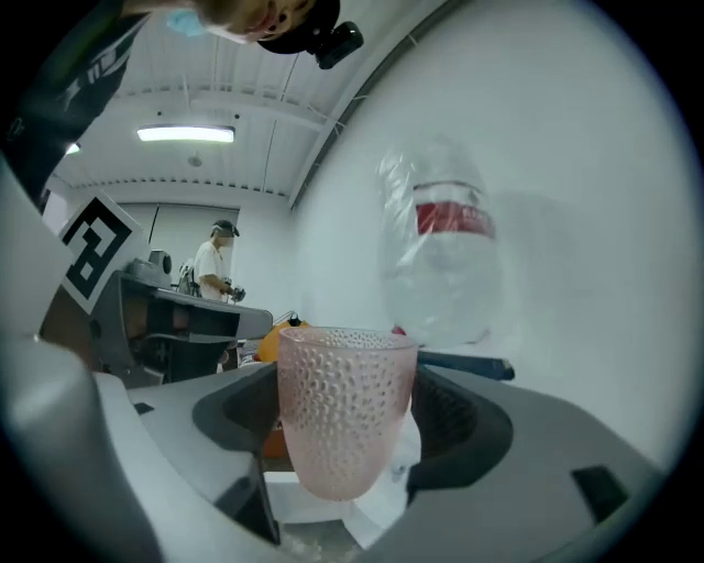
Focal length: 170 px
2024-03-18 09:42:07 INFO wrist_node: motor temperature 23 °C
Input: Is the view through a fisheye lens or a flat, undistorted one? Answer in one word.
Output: Fisheye
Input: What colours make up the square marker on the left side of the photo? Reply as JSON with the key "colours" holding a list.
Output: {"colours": ["black", "white"]}
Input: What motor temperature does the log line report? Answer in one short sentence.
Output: The log line reports a motor temperature of 23 °C.
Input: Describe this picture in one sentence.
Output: A gripper holds a translucent pink cup in a white-walled room, with a clear plastic bottle nearby and people in the background.
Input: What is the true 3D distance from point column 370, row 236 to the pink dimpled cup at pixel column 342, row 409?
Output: 879 millimetres
